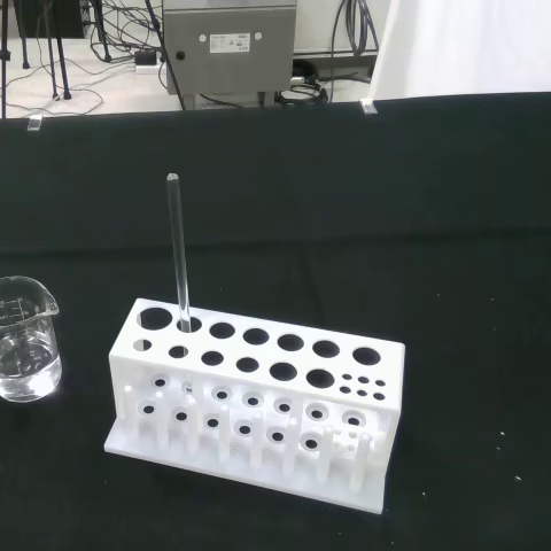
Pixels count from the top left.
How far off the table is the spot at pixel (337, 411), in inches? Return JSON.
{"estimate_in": 2.9}
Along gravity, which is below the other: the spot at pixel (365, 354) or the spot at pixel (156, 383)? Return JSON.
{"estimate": "spot at pixel (156, 383)"}
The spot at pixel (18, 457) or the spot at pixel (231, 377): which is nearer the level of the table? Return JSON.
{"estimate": "spot at pixel (18, 457)"}
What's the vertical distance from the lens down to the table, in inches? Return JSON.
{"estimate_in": 19.6}
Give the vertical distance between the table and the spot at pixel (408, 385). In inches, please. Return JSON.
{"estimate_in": 0.0}
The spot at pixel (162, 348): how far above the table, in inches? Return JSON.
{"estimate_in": 3.5}
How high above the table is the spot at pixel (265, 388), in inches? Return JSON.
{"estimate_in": 3.3}
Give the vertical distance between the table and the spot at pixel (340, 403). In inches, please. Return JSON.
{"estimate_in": 3.3}
